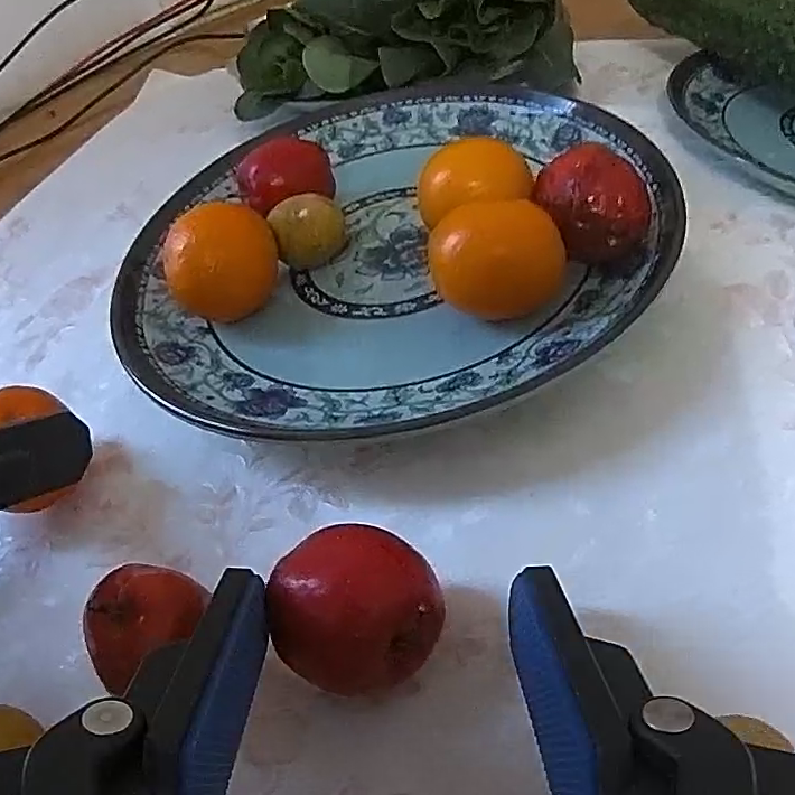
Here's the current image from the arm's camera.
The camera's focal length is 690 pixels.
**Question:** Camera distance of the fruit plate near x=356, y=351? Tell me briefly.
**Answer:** Maybe 0.184 m.

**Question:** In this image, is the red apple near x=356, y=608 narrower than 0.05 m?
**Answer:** Yes.

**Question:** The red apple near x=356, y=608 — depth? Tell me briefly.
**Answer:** About 0.109 m.

